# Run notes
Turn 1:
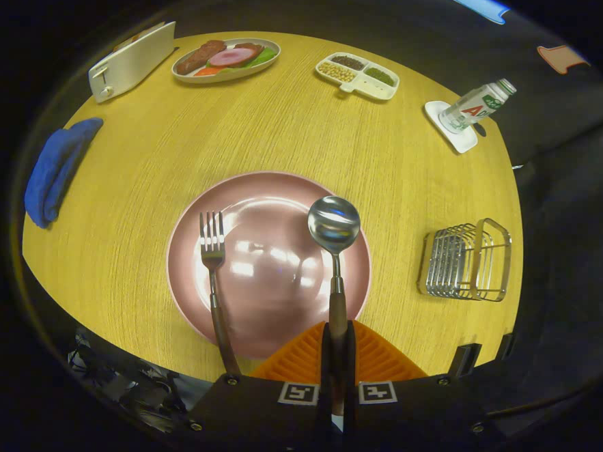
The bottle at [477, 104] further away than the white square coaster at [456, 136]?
No.
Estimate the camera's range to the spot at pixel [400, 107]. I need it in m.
Approximately 0.358 metres.
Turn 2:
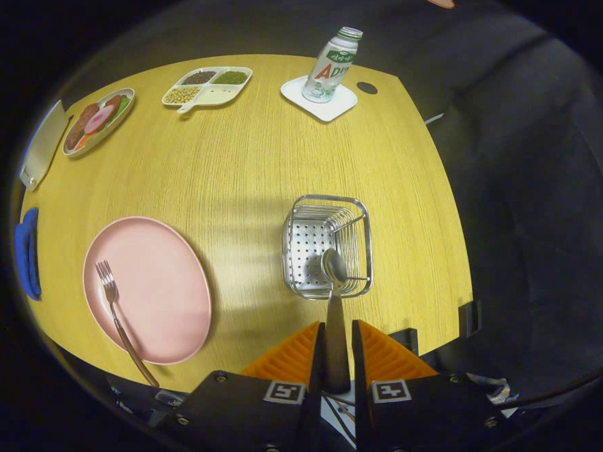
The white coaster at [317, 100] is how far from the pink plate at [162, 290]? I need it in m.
Approximately 0.448 metres.
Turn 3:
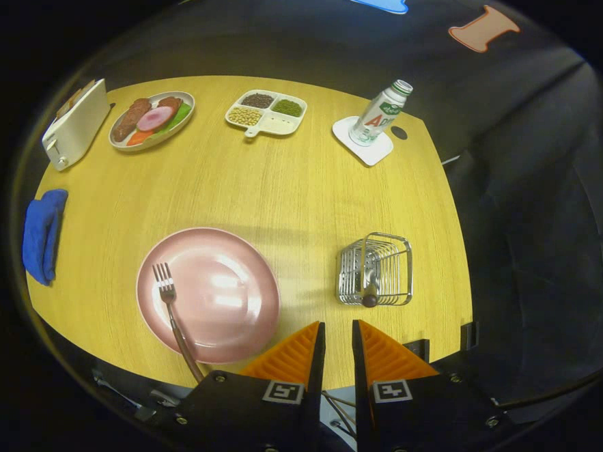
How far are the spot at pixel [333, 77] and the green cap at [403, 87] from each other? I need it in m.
Approximately 0.324 metres.
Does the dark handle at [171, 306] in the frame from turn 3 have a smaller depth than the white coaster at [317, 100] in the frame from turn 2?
Yes.
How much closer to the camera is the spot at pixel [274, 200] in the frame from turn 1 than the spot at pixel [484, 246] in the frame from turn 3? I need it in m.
0.362 metres.
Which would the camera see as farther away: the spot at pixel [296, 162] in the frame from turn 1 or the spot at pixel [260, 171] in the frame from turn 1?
The spot at pixel [296, 162] in the frame from turn 1.
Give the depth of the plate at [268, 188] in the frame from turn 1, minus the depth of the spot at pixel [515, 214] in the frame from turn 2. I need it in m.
-0.191 metres.
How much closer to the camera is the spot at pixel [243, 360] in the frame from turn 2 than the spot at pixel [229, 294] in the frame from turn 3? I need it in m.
0.055 metres.
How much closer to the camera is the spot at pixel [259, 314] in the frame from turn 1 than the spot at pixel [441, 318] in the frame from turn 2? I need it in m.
0.100 metres.
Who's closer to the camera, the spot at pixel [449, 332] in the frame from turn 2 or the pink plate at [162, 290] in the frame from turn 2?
The pink plate at [162, 290] in the frame from turn 2.
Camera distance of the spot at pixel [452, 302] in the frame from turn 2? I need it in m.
Approximately 0.331 metres.
